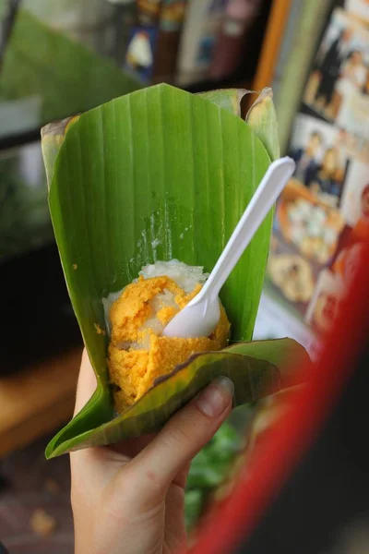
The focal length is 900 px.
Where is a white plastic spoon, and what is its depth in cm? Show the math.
Position in the image: (229, 258)
Endpoints: (184, 337), (288, 158)
Apparent size = sqrt((288 - 184)^2 + (337 - 158)^2) = 207 px
Actual size: about 10.6 cm
Distance = focal length * actual size / apparent size = 900 * 10.6 / 207 = 46.1 cm
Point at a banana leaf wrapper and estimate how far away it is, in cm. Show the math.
Position in the image: (152, 217)
Endpoints: (155, 430), (163, 84)
Apparent size = sqrt((163 - 155)^2 + (430 - 84)^2) = 346 px
Actual size: about 20.4 cm
Distance = focal length * actual size / apparent size = 900 * 20.4 / 346 = 53.1 cm
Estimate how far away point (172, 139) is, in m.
0.535
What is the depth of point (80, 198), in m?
0.523
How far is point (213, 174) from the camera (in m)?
0.536
